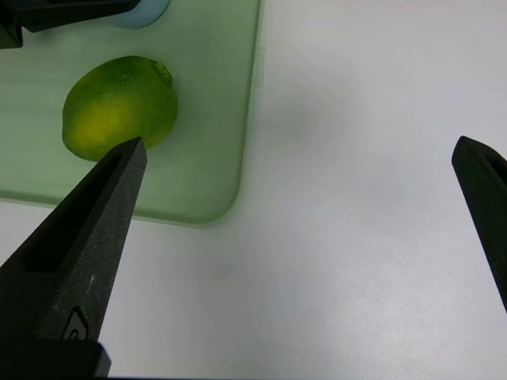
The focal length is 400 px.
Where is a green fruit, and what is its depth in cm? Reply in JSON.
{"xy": [120, 103], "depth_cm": 25.7}
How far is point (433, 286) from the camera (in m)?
0.29
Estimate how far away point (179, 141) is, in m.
0.31
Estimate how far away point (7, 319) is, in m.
0.06
